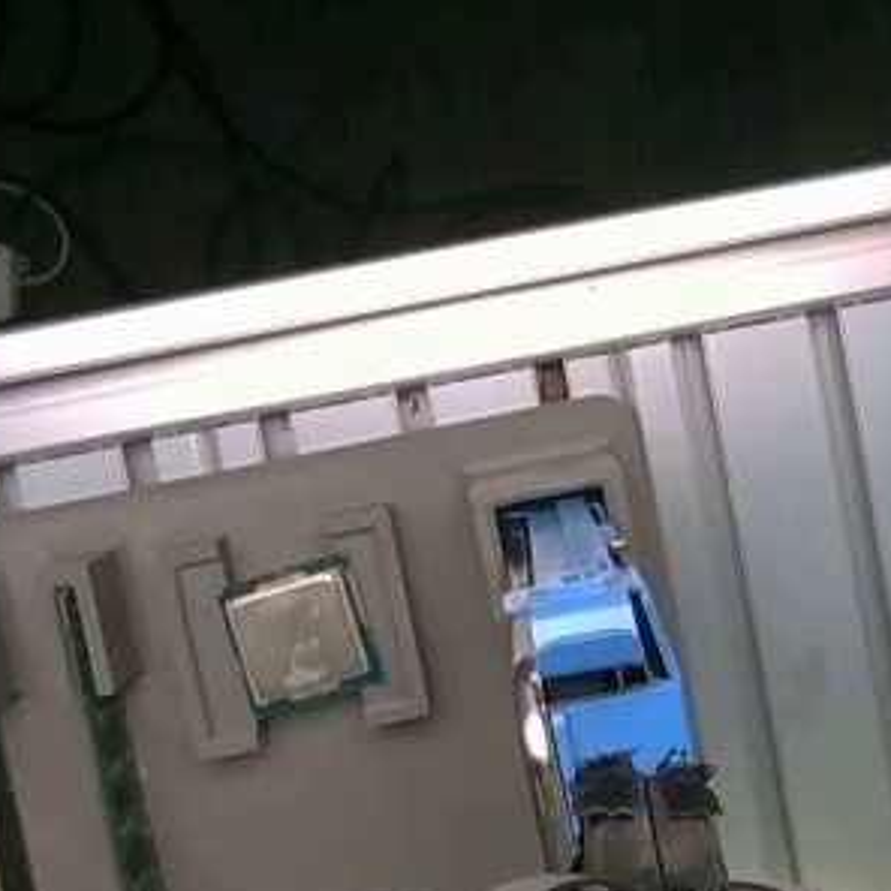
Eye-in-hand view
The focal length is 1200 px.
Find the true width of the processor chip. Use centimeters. Probably around 3.4 cm.
